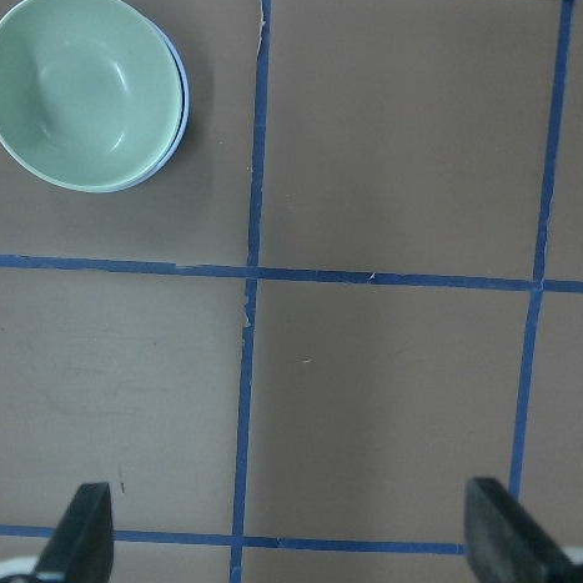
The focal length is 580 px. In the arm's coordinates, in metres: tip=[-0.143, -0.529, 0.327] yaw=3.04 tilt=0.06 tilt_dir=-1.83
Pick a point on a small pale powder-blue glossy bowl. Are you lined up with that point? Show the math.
Small pale powder-blue glossy bowl: pixel (184, 102)
Where the gripper would land: (254, 329)
Error right in the picture ≈ -0.049 m
Error up in the picture ≈ 0.179 m
Picture right, in the arm's axes = (cos(yaw), sin(yaw)) = (cos(3.04), sin(3.04)) = (-0.995, 0.101)
Picture up, in the arm's axes = (-sin(yaw), cos(yaw)) = (-0.101, -0.995)
Move = error right × picture right + error up × picture up = -0.049 × (-0.995, 0.101) + 0.179 × (-0.101, -0.995) = (0.031, -0.183) m
Target = tip + move = (-0.143, -0.529) + (0.031, -0.183) = (-0.112, -0.712) m
Length of the move = √(0.031² + (-0.183)²) = 0.186 m
Lined up (within 0.02 m)? 0.186 ≥ 0.02, so no
